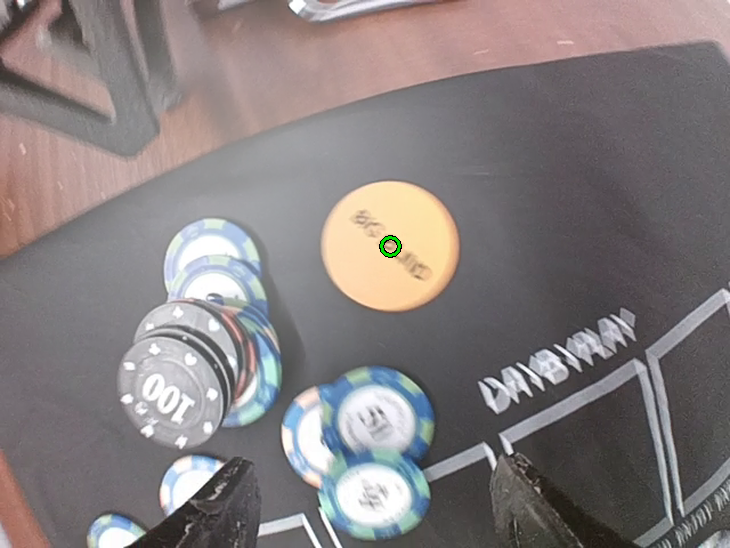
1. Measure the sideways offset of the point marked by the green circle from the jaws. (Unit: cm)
0.6 right
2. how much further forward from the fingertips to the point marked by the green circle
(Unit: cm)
7.1
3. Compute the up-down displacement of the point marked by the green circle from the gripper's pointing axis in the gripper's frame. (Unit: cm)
3.9 up
